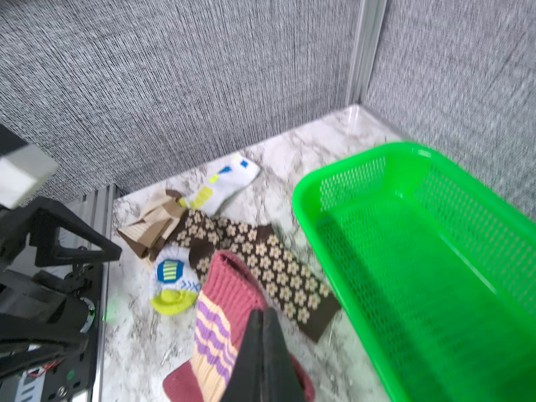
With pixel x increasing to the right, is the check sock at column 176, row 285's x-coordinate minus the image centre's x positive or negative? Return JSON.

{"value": "negative"}

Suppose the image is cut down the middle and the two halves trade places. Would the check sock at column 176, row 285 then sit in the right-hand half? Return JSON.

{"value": "yes"}

